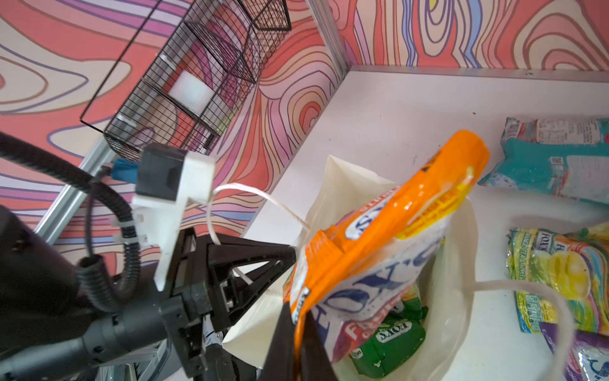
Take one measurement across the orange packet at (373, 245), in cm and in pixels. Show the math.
Real size ~ 9.4 cm
Opposite edges: (294, 343), (467, 131)
Size in the image = sqrt((467 - 294)**2 + (343 - 131)**2) = 274 px
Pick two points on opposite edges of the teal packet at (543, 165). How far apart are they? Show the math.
Real size ~ 11.3 cm
Opposite edges: (543, 193), (544, 119)
Size in the image = sqrt((544 - 543)**2 + (193 - 119)**2) = 74 px
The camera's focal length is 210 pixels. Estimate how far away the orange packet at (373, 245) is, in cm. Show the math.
Depth = focal length * real size / size in the image = 210 * 9.4 / 274 = 7.2 cm
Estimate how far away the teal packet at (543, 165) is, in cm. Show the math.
Depth = focal length * real size / size in the image = 210 * 11.3 / 74 = 32.1 cm
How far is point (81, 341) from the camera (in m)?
0.149
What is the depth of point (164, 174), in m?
0.143
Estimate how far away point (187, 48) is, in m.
0.423
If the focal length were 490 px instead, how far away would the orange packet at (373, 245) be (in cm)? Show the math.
Depth = focal length * real size / size in the image = 490 * 9.4 / 274 = 16.8 cm
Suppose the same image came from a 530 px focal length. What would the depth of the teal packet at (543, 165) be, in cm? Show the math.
Depth = focal length * real size / size in the image = 530 * 11.3 / 74 = 80.9 cm
